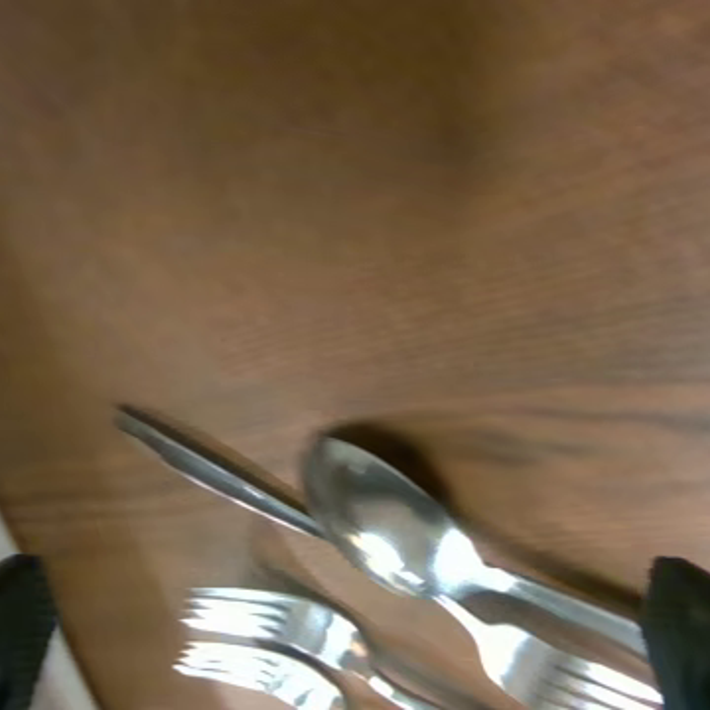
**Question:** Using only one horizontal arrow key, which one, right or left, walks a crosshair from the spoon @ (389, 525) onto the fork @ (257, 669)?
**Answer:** left

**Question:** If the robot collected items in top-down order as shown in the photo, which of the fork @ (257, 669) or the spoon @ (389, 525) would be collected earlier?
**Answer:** the spoon

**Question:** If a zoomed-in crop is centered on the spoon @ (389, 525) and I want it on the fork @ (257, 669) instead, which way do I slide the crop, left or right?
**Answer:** left

